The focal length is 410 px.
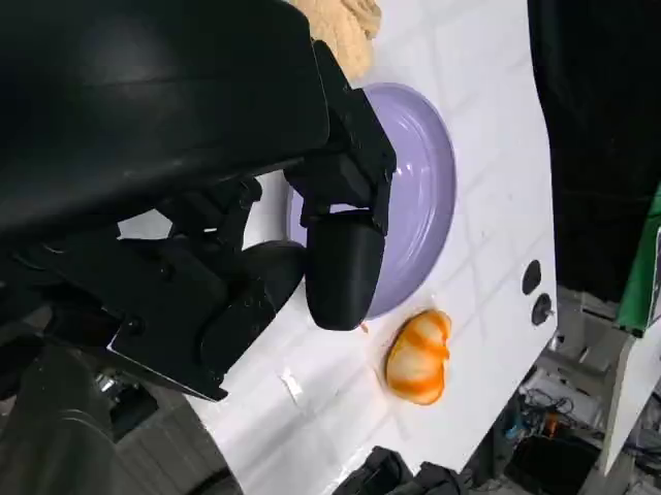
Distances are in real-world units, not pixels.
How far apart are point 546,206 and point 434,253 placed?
1.015 feet

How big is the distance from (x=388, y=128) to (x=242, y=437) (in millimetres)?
284

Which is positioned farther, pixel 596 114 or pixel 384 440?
pixel 596 114

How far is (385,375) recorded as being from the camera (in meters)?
0.44

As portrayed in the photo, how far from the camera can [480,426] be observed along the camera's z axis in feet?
2.08

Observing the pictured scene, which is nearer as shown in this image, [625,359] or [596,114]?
[596,114]

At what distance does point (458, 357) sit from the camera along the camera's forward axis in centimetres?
53.2

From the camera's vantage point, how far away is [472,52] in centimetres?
41.5

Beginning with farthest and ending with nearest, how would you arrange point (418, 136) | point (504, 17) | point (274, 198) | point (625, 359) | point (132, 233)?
1. point (625, 359)
2. point (504, 17)
3. point (418, 136)
4. point (274, 198)
5. point (132, 233)

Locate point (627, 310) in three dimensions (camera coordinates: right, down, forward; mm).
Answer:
(634, 135, 875)

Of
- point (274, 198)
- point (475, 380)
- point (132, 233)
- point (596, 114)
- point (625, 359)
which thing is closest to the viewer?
point (132, 233)

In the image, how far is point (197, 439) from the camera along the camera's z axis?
104.8cm

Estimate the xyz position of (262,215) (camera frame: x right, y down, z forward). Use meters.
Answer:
(-0.052, -0.025, 0.293)

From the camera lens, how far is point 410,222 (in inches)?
15.53

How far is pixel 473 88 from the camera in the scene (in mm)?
428

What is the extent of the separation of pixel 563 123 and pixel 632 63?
135 millimetres

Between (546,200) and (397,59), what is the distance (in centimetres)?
37.9

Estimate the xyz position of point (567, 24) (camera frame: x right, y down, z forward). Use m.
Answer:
(0.379, -0.371, 0.658)

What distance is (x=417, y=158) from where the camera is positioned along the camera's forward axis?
375 millimetres

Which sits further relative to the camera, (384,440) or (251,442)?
(384,440)

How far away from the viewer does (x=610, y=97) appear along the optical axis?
26.78 inches

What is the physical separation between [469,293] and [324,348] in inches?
9.20

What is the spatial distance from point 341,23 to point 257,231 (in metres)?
0.15
